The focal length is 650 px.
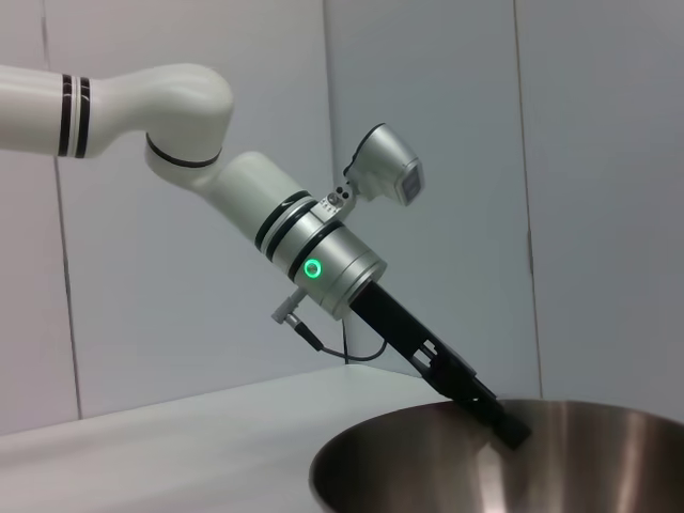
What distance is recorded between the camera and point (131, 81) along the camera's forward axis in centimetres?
46.3

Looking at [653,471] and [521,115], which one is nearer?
[653,471]

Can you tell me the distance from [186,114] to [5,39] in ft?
1.57

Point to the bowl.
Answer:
[577, 460]

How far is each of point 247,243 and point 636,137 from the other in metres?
0.56

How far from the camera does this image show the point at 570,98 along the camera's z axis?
2.189 ft

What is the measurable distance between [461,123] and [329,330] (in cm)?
41.2

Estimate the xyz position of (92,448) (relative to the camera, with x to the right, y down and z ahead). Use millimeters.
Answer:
(-283, 210, 720)

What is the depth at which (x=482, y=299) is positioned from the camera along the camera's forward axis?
31.61 inches

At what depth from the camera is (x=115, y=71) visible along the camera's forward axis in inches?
34.22

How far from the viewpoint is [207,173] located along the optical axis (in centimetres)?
51.0

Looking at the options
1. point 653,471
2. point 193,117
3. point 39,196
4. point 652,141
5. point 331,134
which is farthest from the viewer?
point 331,134

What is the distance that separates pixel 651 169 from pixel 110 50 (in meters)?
0.68

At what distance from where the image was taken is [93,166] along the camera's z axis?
85.9 cm

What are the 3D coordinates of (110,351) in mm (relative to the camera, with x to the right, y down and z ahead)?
(-319, 125, 872)

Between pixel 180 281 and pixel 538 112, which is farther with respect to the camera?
pixel 180 281

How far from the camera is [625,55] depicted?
609 mm

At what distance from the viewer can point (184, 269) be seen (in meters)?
0.92
